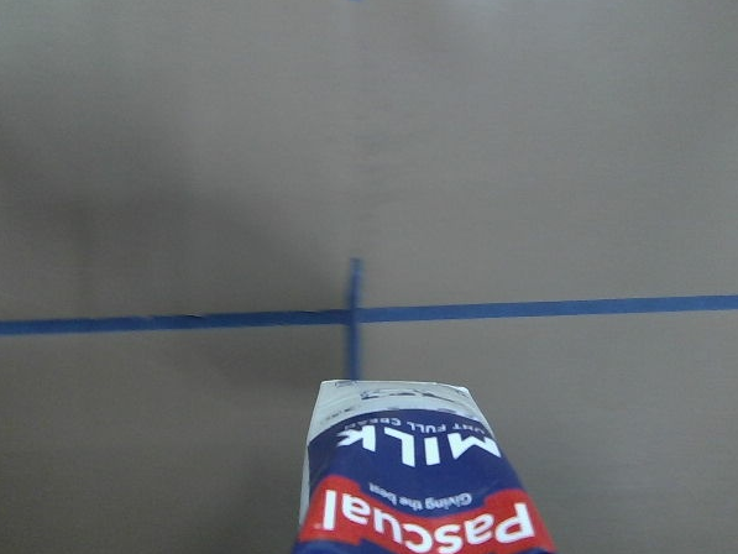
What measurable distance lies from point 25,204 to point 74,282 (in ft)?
0.192

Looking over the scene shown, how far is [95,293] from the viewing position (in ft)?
1.214

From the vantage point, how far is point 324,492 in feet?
0.606

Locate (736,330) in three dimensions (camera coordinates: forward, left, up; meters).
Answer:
(0.387, -0.248, -0.036)

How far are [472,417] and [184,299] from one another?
0.218 meters

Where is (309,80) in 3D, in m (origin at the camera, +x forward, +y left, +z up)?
(0.370, 0.038, 0.126)

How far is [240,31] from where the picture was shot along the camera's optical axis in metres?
0.367

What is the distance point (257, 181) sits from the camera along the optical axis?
0.371 metres

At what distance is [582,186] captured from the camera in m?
0.379

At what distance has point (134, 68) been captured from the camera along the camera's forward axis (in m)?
0.366

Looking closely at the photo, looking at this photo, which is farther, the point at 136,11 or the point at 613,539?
the point at 613,539

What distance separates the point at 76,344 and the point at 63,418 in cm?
4.9

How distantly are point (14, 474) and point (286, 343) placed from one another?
19.5 centimetres

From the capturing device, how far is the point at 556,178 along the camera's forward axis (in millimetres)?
379

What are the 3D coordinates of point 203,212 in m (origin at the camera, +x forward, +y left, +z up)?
(0.371, 0.107, 0.042)

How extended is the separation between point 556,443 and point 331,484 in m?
0.244

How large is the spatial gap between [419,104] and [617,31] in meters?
0.140

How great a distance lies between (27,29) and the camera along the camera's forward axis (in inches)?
14.27

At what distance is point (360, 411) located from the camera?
0.748ft
